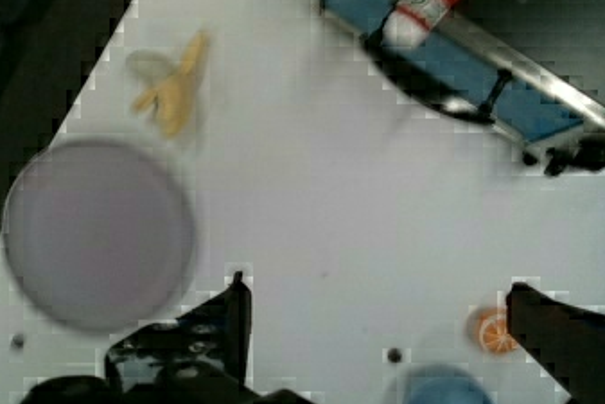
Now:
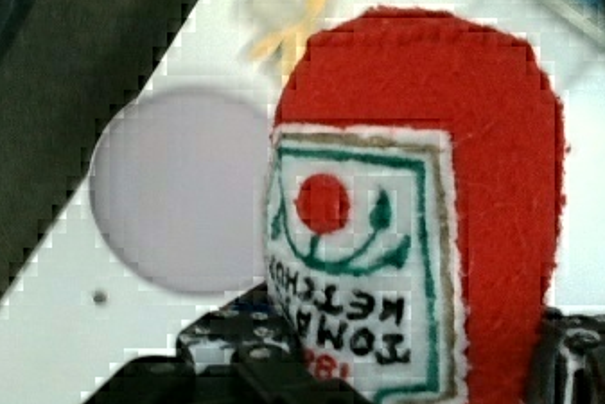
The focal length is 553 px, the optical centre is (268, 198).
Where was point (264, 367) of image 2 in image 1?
on the gripper
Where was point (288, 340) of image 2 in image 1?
on the gripper
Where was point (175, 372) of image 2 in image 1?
on the gripper
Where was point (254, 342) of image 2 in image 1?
on the gripper
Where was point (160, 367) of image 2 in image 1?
on the gripper
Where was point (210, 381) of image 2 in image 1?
on the gripper
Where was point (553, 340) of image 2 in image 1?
on the gripper
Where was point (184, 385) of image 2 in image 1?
on the gripper
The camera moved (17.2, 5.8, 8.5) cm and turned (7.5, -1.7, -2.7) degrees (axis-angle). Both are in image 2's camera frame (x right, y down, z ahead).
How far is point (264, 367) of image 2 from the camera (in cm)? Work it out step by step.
Match in image 1: it moves with the camera, so can't triangulate
Depth ≈ 10.4 cm
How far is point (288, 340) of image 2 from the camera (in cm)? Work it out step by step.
Match in image 1: it moves with the camera, so can't triangulate
Depth ≈ 11.8 cm
